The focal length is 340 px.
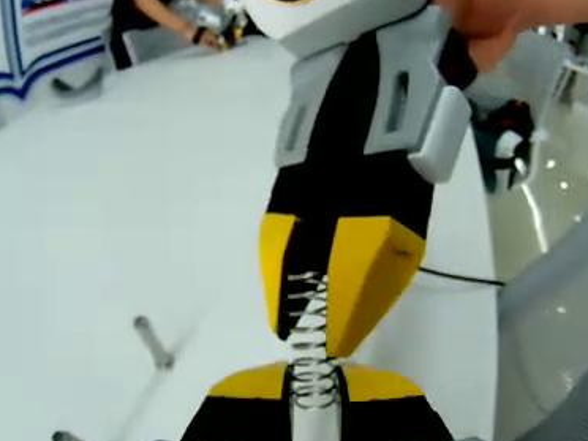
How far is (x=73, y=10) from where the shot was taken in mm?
1559

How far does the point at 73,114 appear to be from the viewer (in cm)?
69.3

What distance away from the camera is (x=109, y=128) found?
23.59 inches

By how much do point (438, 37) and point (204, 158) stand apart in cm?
43.1

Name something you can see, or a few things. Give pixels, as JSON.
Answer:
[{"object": "spring", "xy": [304, 332]}]

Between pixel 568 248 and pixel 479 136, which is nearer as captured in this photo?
pixel 568 248

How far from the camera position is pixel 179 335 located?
25.6 cm

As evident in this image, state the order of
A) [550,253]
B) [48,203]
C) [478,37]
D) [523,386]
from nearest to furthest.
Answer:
1. [478,37]
2. [523,386]
3. [550,253]
4. [48,203]

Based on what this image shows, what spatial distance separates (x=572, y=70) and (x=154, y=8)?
5.572 meters

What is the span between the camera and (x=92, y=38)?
181.9 cm

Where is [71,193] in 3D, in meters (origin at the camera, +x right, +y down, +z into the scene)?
(-0.328, -0.036, 0.416)

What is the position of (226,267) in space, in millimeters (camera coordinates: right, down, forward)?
(-65, 46, 319)

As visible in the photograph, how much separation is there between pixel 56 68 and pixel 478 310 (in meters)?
2.481

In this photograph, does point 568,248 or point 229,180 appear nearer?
point 568,248

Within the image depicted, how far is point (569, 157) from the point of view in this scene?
7.594 feet

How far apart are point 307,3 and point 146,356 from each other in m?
0.263

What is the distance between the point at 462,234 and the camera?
1.169 feet

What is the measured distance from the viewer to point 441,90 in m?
0.095
